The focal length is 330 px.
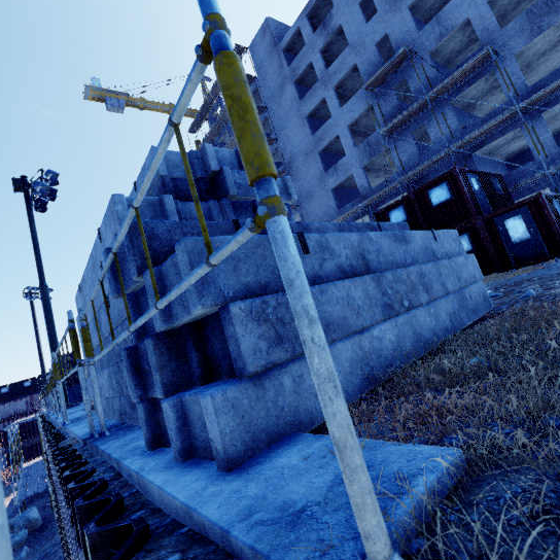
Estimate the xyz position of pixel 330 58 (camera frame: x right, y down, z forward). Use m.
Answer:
(5.04, -21.88, 31.51)

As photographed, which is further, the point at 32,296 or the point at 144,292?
the point at 32,296

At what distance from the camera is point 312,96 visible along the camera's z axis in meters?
31.0

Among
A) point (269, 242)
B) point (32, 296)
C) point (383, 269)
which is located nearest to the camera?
point (269, 242)

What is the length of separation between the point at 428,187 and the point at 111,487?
670 inches

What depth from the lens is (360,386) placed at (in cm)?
214

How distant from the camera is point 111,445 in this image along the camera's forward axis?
2.96 meters

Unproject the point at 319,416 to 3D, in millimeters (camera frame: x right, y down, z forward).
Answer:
(223, 754, 1851)

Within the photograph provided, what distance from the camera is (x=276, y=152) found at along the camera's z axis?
38.2 meters

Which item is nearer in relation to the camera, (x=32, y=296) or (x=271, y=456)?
(x=271, y=456)

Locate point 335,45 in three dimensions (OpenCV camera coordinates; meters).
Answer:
(5.21, -22.13, 30.14)

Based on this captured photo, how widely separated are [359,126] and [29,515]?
37.7 m

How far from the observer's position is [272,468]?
1.34 meters

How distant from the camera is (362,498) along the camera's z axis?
0.64 metres

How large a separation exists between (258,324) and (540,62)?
29853 mm

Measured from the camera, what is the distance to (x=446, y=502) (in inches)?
33.8

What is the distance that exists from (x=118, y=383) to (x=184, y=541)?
3209 mm

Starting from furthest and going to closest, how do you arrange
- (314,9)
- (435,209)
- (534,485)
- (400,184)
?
(314,9)
(400,184)
(435,209)
(534,485)

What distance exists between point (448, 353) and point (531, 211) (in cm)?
1397

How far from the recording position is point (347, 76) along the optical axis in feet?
94.7

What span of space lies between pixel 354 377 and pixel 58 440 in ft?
16.0

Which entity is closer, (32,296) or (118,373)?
(118,373)

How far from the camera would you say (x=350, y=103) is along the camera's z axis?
27799 millimetres
